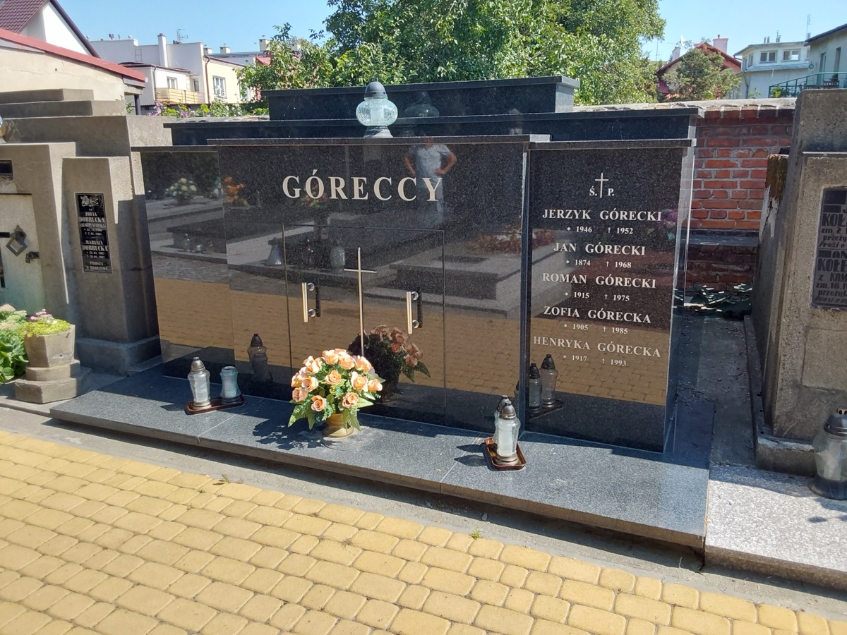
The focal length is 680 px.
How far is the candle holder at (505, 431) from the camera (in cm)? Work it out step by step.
Opposite edges: (501, 399), (510, 470)
Physical size ~ 31.1 cm
Size in the image = sqrt((510 - 501)**2 + (470 - 399)**2) = 72 px
Depth = focal length * physical size / size in the image = 680 * 31.1 / 72 = 293.7 cm
